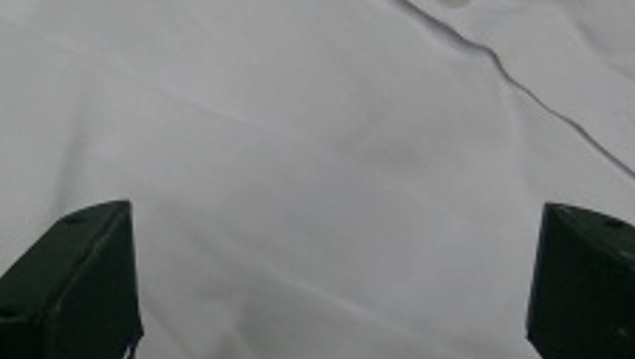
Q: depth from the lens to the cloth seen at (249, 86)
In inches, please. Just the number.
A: 6.5
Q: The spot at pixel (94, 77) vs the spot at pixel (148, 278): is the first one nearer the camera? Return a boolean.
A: false
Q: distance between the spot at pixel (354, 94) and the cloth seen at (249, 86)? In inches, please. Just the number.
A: 1.1
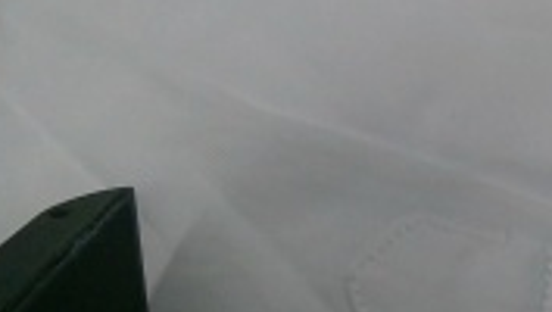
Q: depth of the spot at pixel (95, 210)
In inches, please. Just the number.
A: 3.6
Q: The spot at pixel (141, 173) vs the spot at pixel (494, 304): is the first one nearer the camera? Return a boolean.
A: false
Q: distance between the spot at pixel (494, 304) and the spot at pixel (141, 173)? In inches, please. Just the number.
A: 2.5
